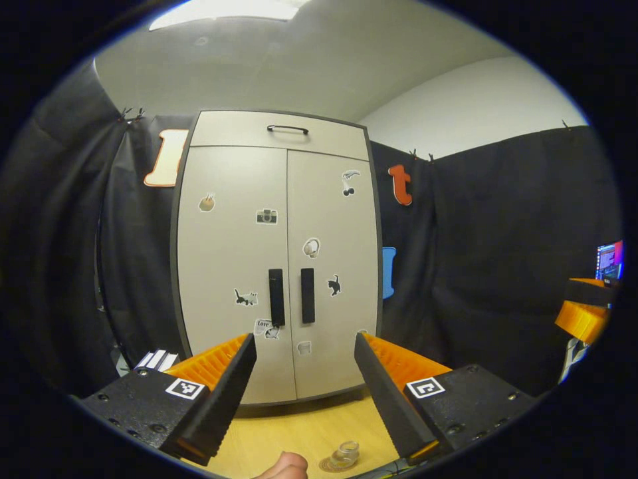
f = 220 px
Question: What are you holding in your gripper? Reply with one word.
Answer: Nothing

Question: Which one's nearer, the surface at (442,238) or the surface at (178,227)?
Answer: The surface at (178,227) is nearer the lens.

Question: Work out whether the grey cabinet @ (276,259) or the surface at (326,402) is the more distant one.
Answer: The surface at (326,402) sits farther back.

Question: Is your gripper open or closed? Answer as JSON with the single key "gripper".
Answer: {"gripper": "open"}

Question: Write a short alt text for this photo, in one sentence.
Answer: A pale two-door cabinet decorated with stickers stands between black curtains, seen from a wrist camera.

Question: Can you measure the grey cabinet @ (276,259) to the surface at (442,238) (centimeters)?
Answer: 109.5 centimeters or so.

Question: What's the camera depth reading for the surface at (268,224) (centimeters)?
Answer: Maybe 45.7 centimeters.

